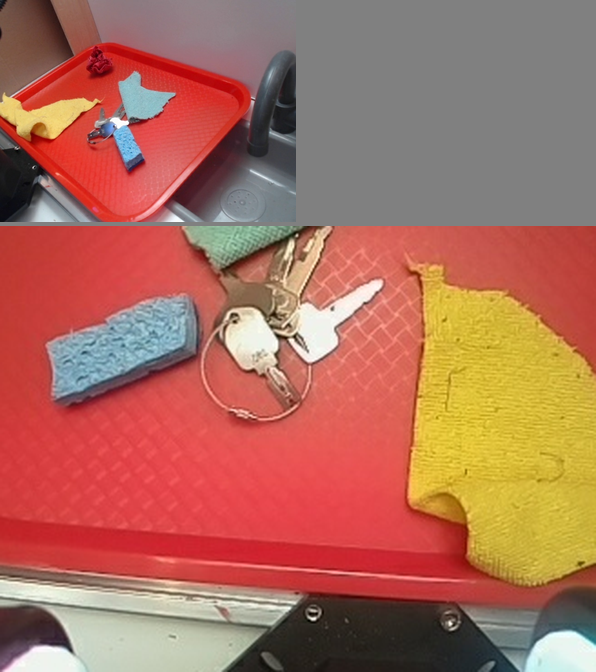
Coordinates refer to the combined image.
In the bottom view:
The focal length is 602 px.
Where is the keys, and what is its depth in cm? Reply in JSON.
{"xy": [264, 333], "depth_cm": 27.8}
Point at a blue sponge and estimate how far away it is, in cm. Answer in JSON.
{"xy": [120, 346], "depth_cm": 27.2}
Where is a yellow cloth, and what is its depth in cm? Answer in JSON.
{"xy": [534, 438], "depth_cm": 27.1}
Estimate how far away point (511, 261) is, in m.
0.282
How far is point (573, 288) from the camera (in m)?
0.280
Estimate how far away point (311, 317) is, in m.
0.280
